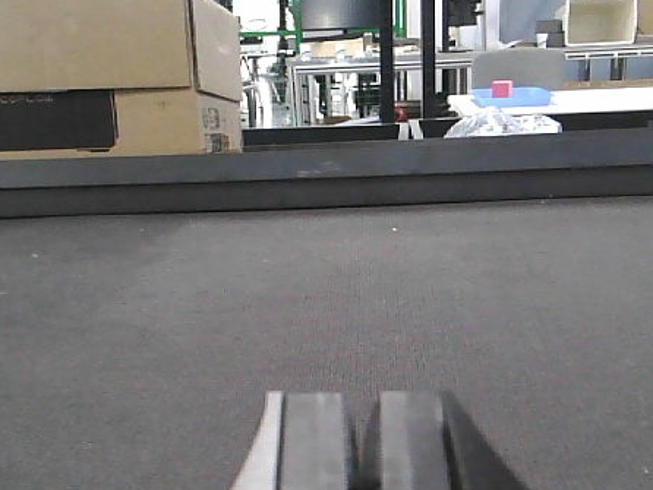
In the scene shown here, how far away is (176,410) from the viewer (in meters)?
0.472

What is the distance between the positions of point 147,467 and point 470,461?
1.157 ft

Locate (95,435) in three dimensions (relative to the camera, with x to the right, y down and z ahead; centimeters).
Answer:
(-14.0, 11.6, 44.9)

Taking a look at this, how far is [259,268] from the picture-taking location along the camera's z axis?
28.70 inches

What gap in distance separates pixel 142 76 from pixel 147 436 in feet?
1.986

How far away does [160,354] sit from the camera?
55.1 centimetres

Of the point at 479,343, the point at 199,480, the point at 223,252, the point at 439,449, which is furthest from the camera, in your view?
the point at 223,252

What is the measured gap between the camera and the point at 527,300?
1.971 feet

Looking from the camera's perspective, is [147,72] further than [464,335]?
Yes

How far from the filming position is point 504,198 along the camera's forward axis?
0.913 meters

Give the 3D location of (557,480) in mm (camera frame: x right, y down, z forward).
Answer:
(121, 124, 375)

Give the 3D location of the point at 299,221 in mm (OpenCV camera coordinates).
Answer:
(-32, -28, 881)

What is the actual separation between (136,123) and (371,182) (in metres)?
0.313

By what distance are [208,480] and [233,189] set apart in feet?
1.915

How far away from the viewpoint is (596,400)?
1.463 feet

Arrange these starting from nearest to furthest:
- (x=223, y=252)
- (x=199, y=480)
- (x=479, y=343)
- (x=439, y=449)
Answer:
(x=439, y=449) < (x=199, y=480) < (x=479, y=343) < (x=223, y=252)

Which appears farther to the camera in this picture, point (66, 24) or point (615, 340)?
point (66, 24)

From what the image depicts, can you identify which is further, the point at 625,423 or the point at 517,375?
the point at 517,375

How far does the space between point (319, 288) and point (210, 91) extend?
43.7 cm

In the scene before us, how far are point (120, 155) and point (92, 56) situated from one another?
0.128 metres

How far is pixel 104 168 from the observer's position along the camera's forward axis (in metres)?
0.945

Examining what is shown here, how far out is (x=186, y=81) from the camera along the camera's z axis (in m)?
0.932

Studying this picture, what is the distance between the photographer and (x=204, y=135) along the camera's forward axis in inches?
38.23
